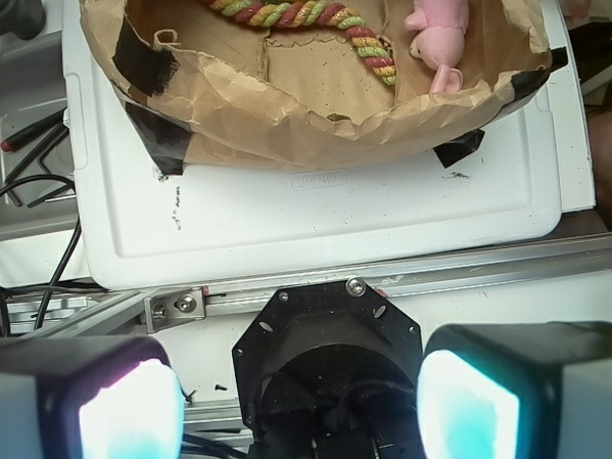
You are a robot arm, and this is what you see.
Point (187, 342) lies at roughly 303 millimetres from the camera.
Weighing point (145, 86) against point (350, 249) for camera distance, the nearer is point (145, 86).
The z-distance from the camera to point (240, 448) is 305 millimetres.
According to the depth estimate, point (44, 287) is 310 millimetres from the camera.
